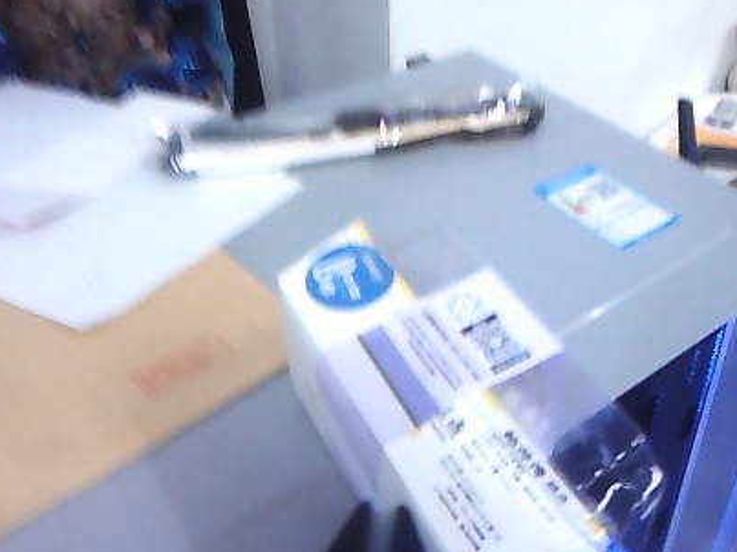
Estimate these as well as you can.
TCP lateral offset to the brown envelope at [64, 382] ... 14.3 centimeters left
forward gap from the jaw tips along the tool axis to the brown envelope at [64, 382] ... 17.4 centimeters
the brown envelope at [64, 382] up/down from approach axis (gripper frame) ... 13.9 centimeters down
